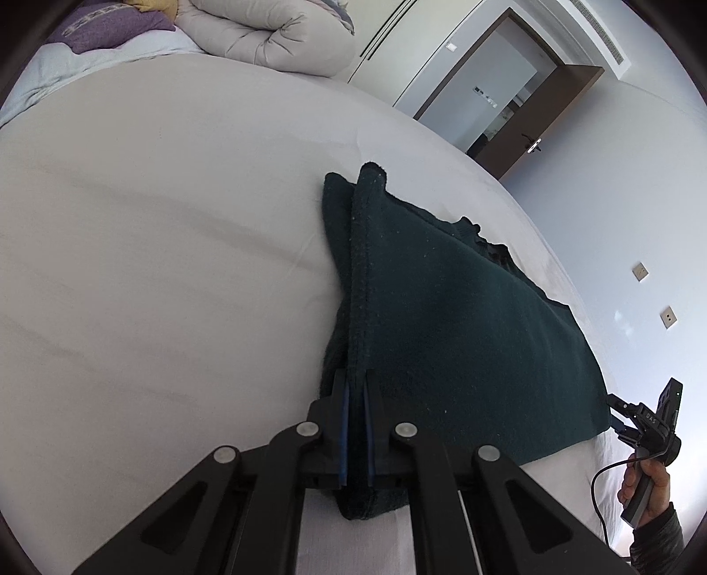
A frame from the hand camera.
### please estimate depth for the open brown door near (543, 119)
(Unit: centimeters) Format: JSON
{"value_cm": 133.9}

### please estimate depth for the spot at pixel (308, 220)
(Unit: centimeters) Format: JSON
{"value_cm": 18.5}

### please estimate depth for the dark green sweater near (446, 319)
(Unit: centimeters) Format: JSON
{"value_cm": 17.9}

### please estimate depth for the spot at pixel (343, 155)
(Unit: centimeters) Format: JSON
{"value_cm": 29.3}

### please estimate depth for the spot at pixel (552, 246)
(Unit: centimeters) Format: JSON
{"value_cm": 139.0}

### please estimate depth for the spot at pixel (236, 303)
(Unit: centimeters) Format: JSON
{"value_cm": 13.1}

